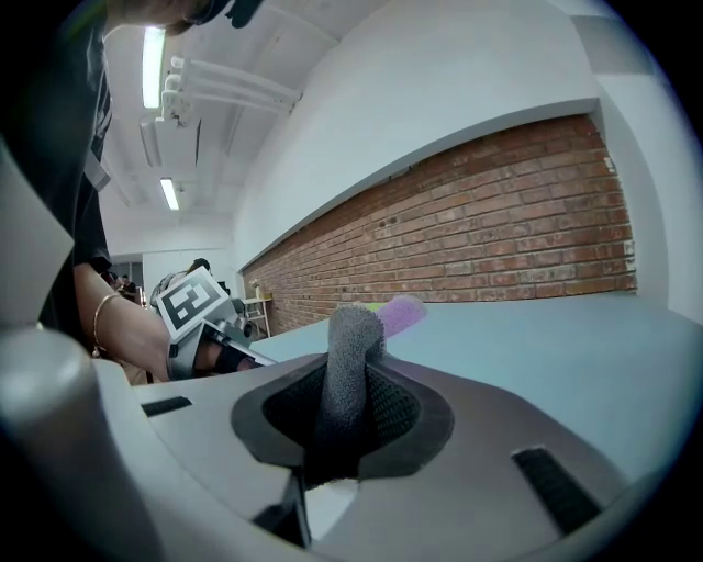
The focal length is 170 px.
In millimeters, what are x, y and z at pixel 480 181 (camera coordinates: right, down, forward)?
(550, -376, 519)

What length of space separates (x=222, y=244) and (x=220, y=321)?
5.020 metres

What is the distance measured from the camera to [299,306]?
174.5cm

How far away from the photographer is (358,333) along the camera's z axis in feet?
0.298

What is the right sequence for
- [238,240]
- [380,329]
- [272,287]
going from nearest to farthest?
1. [380,329]
2. [272,287]
3. [238,240]

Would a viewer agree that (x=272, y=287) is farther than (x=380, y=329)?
Yes

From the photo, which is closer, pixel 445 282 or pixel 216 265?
pixel 445 282

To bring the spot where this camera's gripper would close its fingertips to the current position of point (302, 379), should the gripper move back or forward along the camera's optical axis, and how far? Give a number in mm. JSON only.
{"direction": "back", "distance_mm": 37}

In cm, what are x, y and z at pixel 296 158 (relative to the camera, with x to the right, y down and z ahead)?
(-46.4, -103.4, 128.6)

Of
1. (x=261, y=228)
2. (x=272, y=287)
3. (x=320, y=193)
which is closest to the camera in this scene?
(x=320, y=193)

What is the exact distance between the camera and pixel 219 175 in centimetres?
247.3

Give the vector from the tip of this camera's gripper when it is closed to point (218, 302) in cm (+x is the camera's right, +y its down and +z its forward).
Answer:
(-11.7, -2.4, 2.6)

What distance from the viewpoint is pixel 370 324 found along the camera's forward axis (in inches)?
3.74

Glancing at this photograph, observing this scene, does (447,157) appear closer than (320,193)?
Yes

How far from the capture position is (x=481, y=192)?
52.4 centimetres

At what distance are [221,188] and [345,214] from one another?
3.608 m

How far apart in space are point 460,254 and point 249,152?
3.253m

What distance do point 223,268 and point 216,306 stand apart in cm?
491.0

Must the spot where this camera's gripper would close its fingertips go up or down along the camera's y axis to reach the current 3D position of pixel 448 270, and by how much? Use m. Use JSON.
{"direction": "up", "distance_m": 0.062}

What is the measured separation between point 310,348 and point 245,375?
41.6 centimetres

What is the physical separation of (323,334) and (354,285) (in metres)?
0.590

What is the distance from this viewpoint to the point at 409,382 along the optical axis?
64 millimetres

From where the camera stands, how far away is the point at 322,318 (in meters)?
1.434

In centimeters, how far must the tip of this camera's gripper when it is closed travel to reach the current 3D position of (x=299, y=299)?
171.7

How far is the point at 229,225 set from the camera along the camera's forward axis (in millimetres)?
3972

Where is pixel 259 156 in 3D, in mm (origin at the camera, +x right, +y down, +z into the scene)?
(-1415, -1881, 2157)

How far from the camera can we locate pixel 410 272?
2.640ft
